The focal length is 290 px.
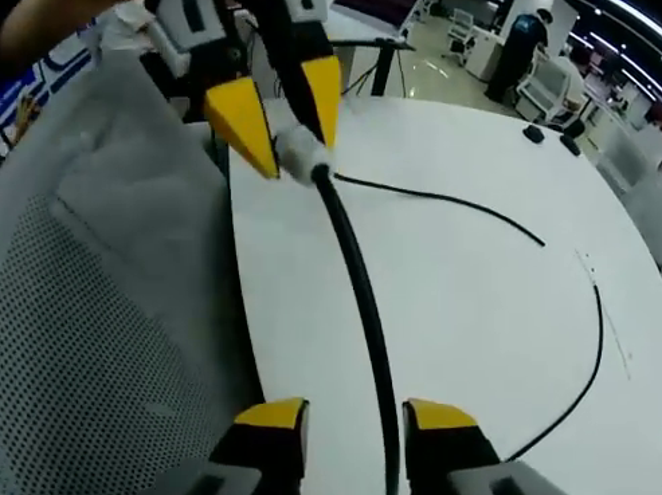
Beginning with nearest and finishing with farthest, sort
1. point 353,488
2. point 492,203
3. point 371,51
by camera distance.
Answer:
point 353,488
point 492,203
point 371,51

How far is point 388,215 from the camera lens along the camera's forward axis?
36.3cm

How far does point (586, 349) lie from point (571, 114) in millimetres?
2597

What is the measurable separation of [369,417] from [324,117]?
24.1 centimetres

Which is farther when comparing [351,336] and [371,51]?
[371,51]

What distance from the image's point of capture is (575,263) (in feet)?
1.218

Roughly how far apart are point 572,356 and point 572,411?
0.083 meters

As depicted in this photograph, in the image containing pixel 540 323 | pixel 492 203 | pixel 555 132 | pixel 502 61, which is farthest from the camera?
pixel 502 61

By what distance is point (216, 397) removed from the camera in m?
0.205

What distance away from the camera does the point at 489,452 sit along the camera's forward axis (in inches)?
2.14

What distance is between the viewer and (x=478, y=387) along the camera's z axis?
24.5 centimetres

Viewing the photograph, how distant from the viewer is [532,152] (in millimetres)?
572

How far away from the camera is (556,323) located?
0.297 meters

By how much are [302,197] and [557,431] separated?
454 mm

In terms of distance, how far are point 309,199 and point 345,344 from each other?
7.48 inches

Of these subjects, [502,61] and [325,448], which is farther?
[502,61]

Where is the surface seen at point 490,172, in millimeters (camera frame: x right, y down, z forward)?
(298, -152, 466)

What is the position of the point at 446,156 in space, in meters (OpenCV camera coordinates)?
(0.204, -0.171, 0.467)

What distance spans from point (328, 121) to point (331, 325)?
0.202 metres

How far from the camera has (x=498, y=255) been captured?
0.351 metres

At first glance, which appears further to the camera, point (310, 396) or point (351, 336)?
point (351, 336)

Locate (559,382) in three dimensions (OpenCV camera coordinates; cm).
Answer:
(29.5, 17.0, 24.7)

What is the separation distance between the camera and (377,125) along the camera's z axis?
48.9 cm
